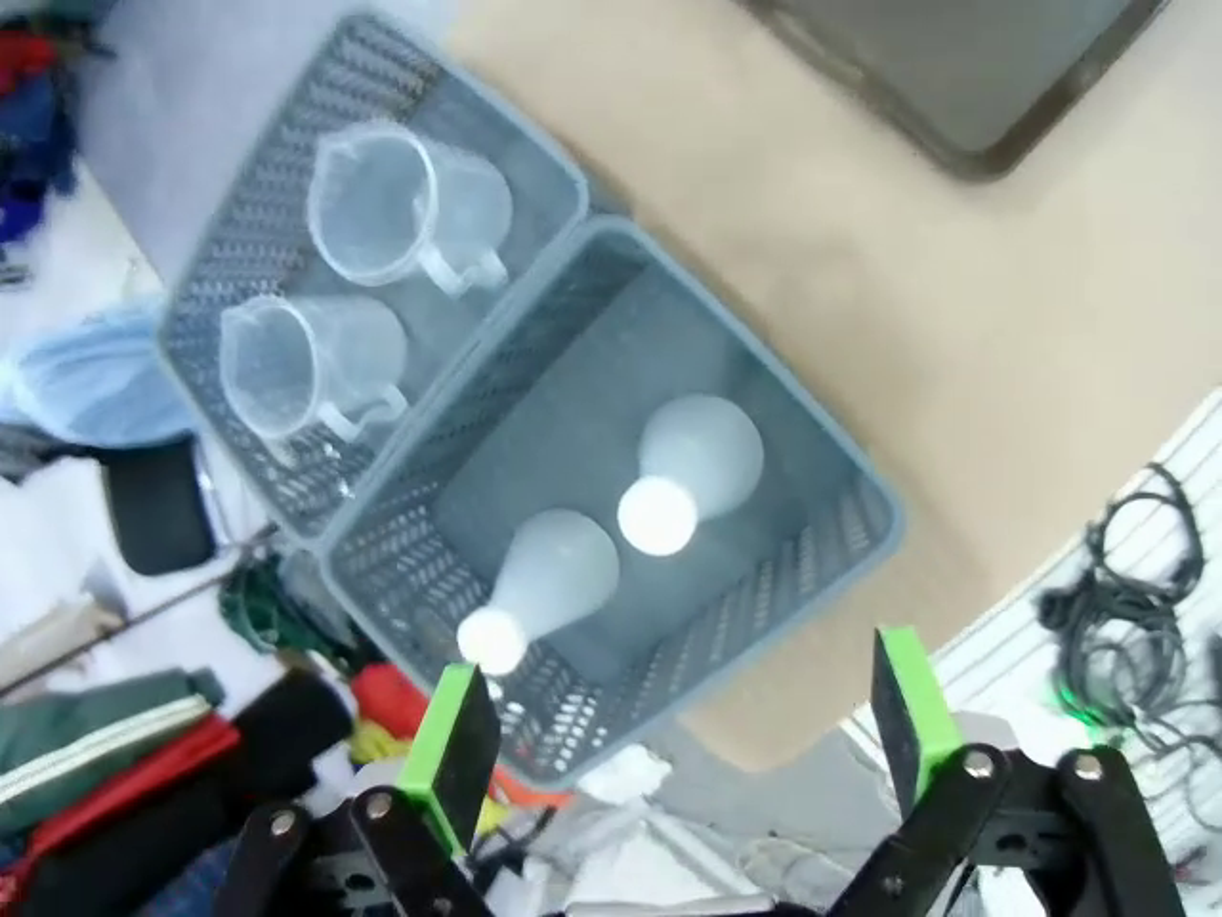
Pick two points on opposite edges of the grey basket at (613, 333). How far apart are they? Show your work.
True span ≈ 22.1 cm
Edges: (453, 377), (740, 663)
Span in pixels = √((740 − 453)² + (663 − 377)²) = 405 px
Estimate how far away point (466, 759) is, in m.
0.12
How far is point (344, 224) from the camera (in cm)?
40.4
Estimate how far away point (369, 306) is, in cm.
48.3
